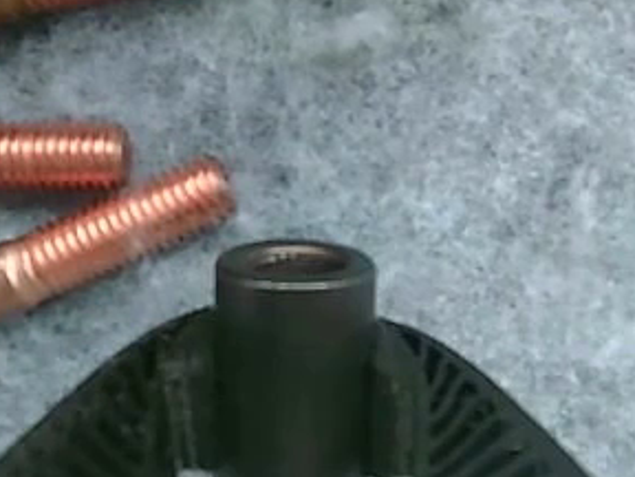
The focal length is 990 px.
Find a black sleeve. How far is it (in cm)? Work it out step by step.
Location: (292, 396)
Opposite edges: (219, 408), (371, 408)
Span in the image = 371 - 219 = 152 px
Physical span ~ 1.7 cm
Depth = focal length * physical span / span in the image = 990 * 1.7 / 152 = 11.1 cm
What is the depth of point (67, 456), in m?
0.098
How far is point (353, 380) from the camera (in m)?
0.114
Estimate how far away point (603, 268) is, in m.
0.139
